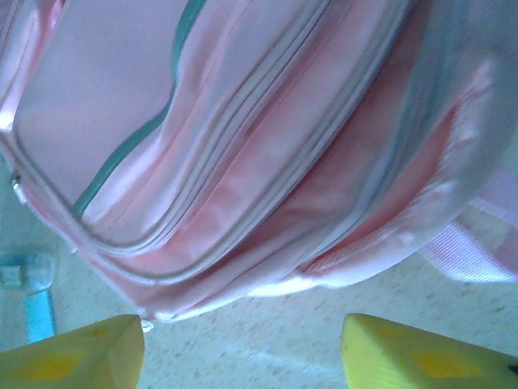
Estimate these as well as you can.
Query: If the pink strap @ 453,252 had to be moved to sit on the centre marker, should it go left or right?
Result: Left
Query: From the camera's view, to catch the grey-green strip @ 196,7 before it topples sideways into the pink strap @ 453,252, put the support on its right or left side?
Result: Right
